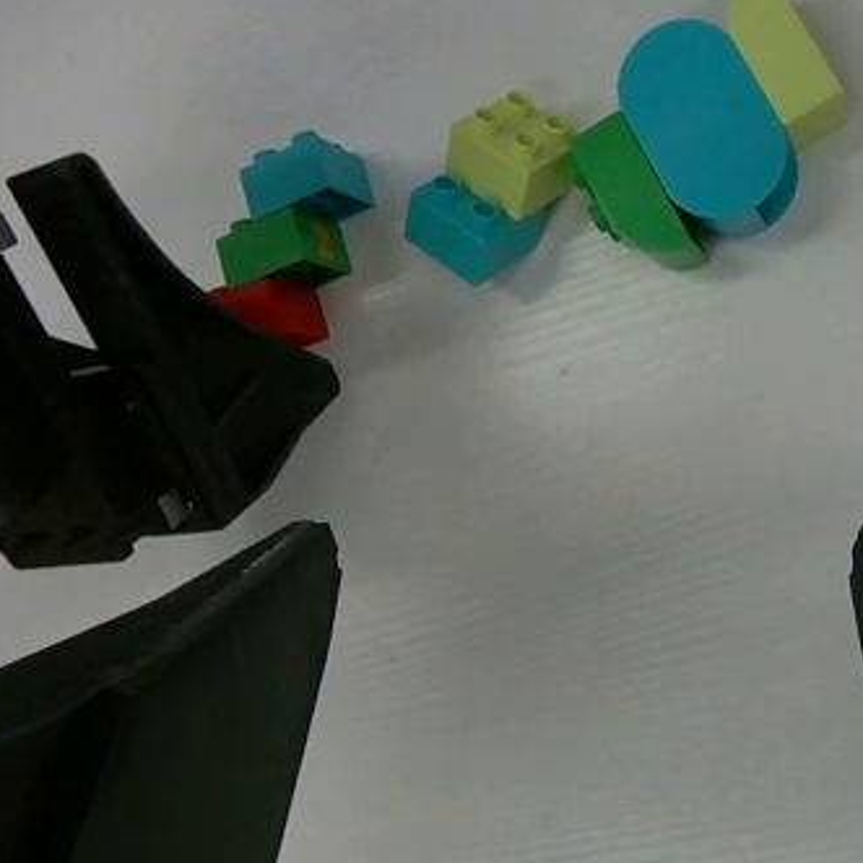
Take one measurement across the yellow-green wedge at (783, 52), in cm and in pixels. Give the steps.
True size ≈ 1.9 cm
Edges: (752, 72), (812, 36)
Size in pixels = sqrt((812 - 752)^2 + (72 - 36)^2) = 70 px
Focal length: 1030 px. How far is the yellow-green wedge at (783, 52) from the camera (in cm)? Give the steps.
Distance = focal length * true size / size in pixels = 1030 * 1.9 / 70 = 28.0 cm
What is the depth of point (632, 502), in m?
0.33
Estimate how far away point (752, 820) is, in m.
0.32
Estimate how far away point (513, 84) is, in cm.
34.9
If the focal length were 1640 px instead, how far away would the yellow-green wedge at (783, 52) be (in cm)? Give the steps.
Distance = focal length * true size / size in pixels = 1640 * 1.9 / 70 = 44.5 cm
